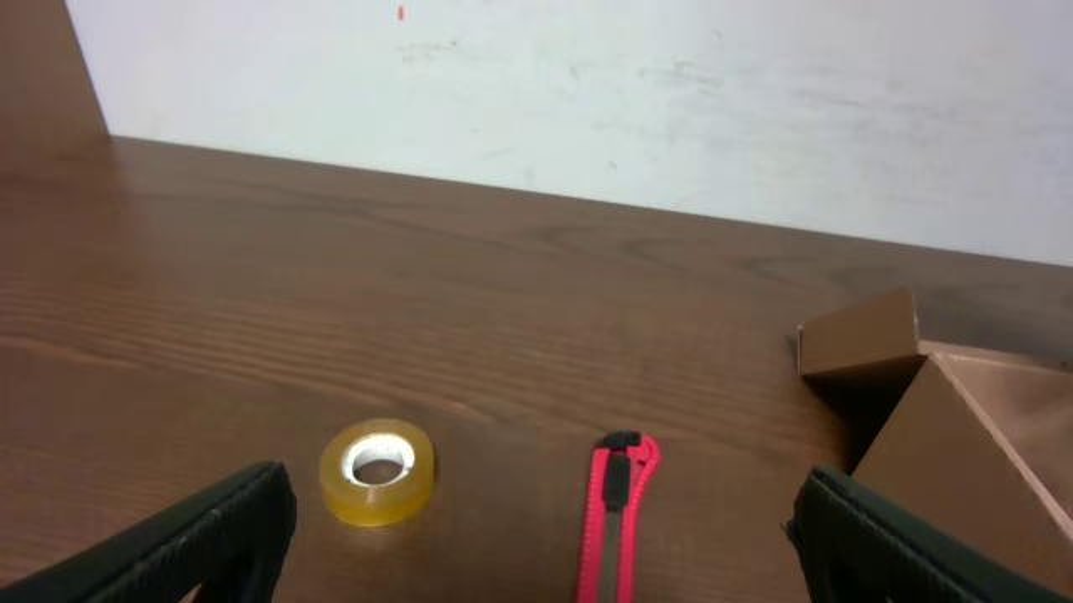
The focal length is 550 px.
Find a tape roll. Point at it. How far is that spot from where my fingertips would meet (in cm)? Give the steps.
Where the fingertips would meet: pixel (535, 495), depth: about 9.5 cm
Tape roll: pixel (362, 503), depth: about 25.8 cm
Ahead = object depth - fingertip depth = 25.8 - 9.5 = 16.3 cm
Right of the fingertips: about -8.4 cm
Down from the fingertips: about 6.2 cm
Total distance = sqrt(ahead^2 + right^2 + down^2) = sqrt(16.3^2 + (-8.4)^2 + 6.2^2) = 19.4 cm
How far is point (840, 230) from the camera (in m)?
0.590
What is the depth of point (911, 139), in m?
0.529
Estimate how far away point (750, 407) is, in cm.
35.9
